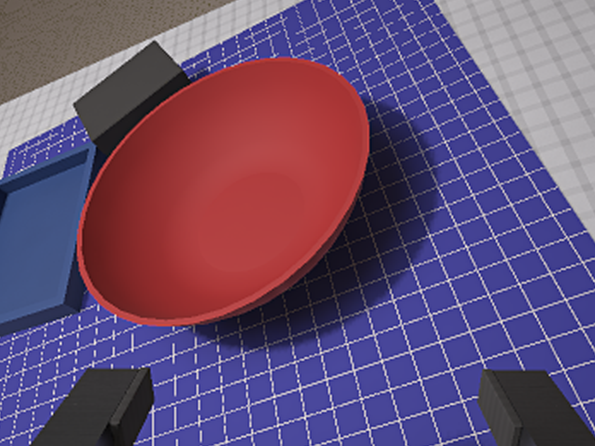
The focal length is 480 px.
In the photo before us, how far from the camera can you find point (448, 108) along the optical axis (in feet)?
0.881

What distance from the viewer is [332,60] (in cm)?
33.3

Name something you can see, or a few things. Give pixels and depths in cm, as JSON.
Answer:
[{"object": "bowl", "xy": [224, 193], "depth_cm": 29.5}, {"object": "tray", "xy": [24, 252], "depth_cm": 34.5}, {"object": "box", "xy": [129, 96], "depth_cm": 33.0}]

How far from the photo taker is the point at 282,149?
0.956 ft

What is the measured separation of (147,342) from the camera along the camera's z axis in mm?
260

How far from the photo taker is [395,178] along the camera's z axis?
0.256 meters

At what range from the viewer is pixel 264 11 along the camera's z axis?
40.6 cm

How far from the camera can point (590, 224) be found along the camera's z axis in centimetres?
20.2

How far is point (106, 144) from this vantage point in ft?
1.066
